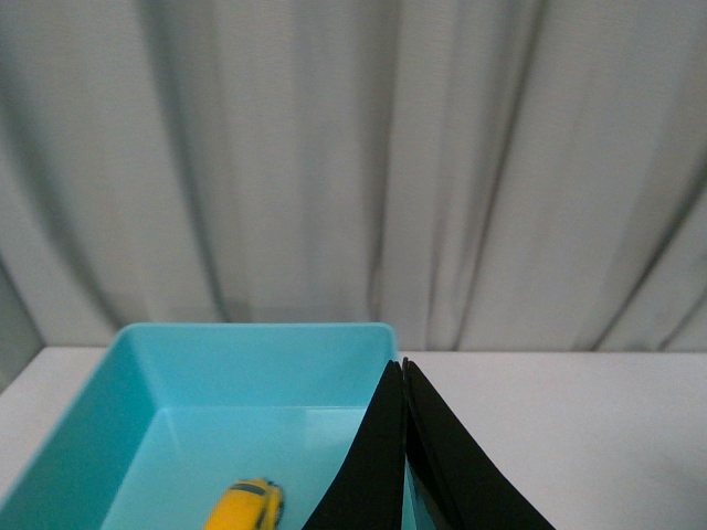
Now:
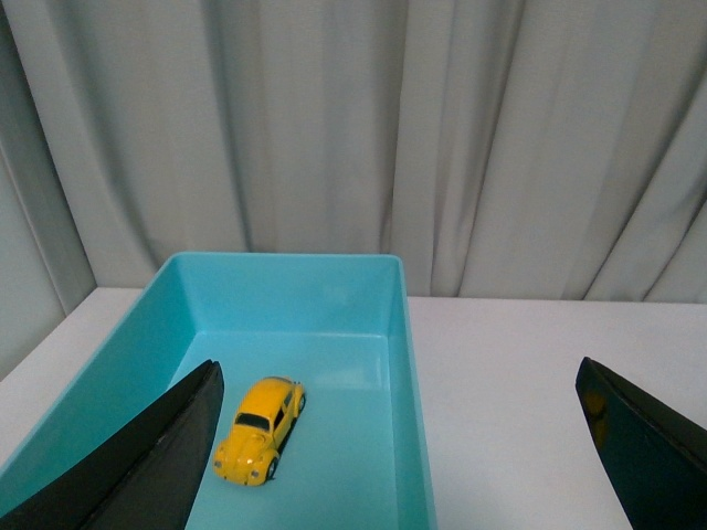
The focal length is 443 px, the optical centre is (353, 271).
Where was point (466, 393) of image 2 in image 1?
hidden
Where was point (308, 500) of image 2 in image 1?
out of view
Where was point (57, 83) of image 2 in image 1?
out of view
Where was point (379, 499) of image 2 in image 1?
out of view
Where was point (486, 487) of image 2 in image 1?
out of view
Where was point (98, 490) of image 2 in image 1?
on the gripper
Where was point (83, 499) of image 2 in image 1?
on the gripper
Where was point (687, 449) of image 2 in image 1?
on the gripper
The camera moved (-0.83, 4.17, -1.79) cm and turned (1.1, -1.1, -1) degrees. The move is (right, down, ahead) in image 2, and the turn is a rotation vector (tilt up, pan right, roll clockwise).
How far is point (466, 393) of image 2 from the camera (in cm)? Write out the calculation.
In image 1: hidden, so can't triangulate
Depth ≈ 42.4 cm
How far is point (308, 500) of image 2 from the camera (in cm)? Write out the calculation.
In image 1: out of view, so can't triangulate
Depth ≈ 32.7 cm
